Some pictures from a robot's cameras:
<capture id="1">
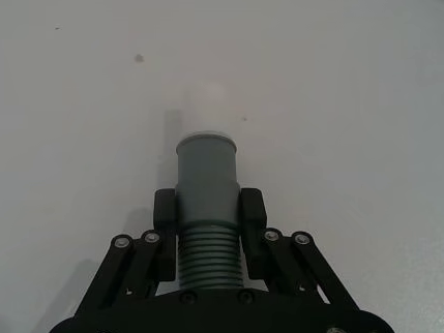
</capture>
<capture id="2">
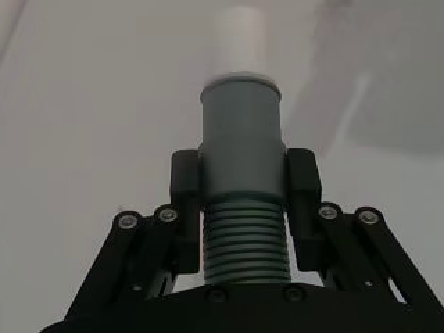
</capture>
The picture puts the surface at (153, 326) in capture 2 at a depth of 12 cm.
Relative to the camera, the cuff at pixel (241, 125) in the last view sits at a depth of 17 cm.
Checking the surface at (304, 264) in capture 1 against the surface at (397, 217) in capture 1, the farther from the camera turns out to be the surface at (397, 217) in capture 1.
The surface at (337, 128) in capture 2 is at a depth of 30 cm.
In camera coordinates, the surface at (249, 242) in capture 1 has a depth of 15 cm.
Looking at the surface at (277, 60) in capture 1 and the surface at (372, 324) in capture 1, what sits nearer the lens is the surface at (372, 324) in capture 1.
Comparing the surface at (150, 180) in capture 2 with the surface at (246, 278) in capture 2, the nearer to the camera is the surface at (246, 278) in capture 2.
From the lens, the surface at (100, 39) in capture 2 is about 41 cm away.
